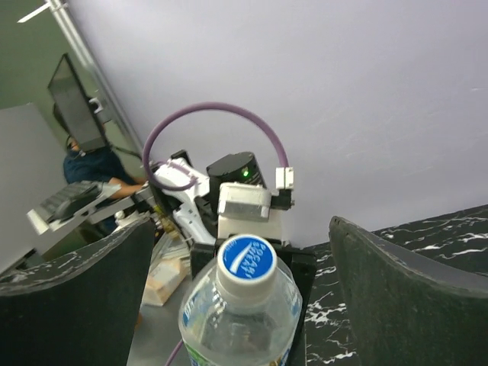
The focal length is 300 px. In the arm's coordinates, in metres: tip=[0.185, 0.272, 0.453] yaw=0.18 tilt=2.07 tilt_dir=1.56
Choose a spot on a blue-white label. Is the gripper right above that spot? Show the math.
Blue-white label: at (248, 255)
Where the gripper would land: (247, 236)
Gap right in the image ≈ -0.002 m
Gap up in the image ≈ -0.011 m
Image right, in the arm's axes = (cos(yaw), sin(yaw)) = (cos(0.18), sin(0.18)) = (0.984, 0.179)
Image up, in the arm's axes = (-sin(yaw), cos(yaw)) = (-0.179, 0.984)
Move = gap right * image right + gap up * image up = -0.002 * (0.984, 0.179) + (-0.011) * (-0.179, 0.984) = (0.000, -0.011) m
Target = tip + move = (0.185, 0.272) + (0.000, -0.011) = (0.185, 0.261) m
Distance to move = sqrt(0.000^2 + (-0.011)^2) = 0.011 m
Lined up (within 0.02 m)? 0.011 < 0.02, so yes
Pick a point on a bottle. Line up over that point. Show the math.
Bottle: at (241, 305)
Where the gripper would land: (247, 236)
Gap right in the image ≈ -0.012 m
Gap up in the image ≈ -0.020 m
Image right, in the arm's axes = (cos(yaw), sin(yaw)) = (cos(0.18), sin(0.18)) = (0.984, 0.179)
Image up, in the arm's axes = (-sin(yaw), cos(yaw)) = (-0.179, 0.984)
Move = gap right * image right + gap up * image up = -0.012 * (0.984, 0.179) + (-0.020) * (-0.179, 0.984) = (-0.008, -0.022) m
Target = tip + move = (0.185, 0.272) + (-0.008, -0.022) = (0.177, 0.250) m
Distance to move = sqrt((-0.008)^2 + (-0.022)^2) = 0.023 m
Lined up already (within 0.02 m)? 0.023 >= 0.02, so no
